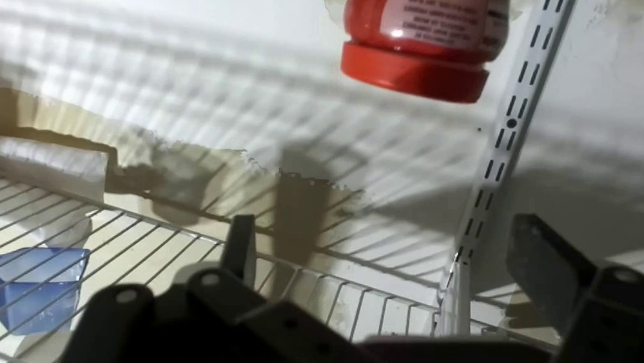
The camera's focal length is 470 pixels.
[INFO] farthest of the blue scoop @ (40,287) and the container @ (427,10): The blue scoop.
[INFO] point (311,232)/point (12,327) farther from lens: Point (311,232).
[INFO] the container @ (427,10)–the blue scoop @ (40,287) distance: 43.2 cm.
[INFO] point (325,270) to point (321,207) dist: 7.8 cm.
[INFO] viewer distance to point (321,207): 54.0 cm.
